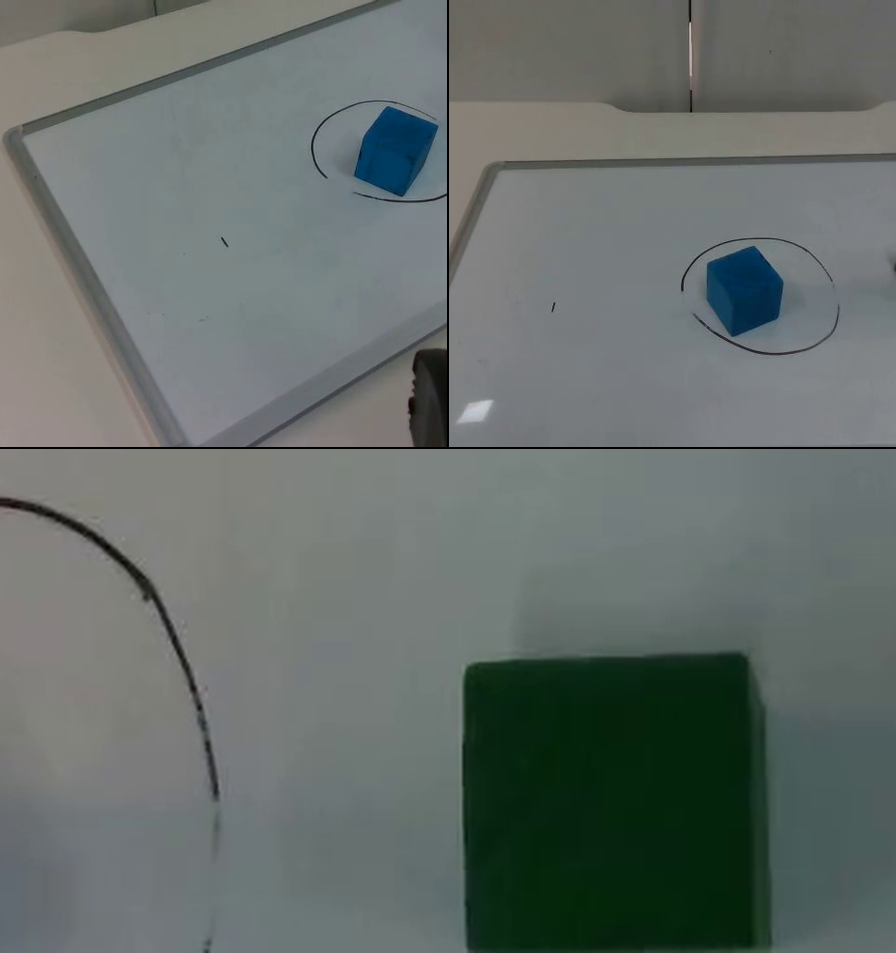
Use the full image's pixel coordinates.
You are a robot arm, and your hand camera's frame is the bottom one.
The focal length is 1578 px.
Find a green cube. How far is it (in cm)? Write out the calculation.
Pixel: (613, 804)
Edge pixels: (462, 809), (766, 801)
Apparent size = sqrt((766 - 462)^2 + (809 - 801)^2) = 304 px
True size ≈ 5.0 cm
Depth = focal length * true size / apparent size = 1578 * 5.0 / 304 = 26.0 cm
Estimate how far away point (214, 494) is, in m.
0.33
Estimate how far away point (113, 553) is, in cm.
33.1
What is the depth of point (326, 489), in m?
0.33
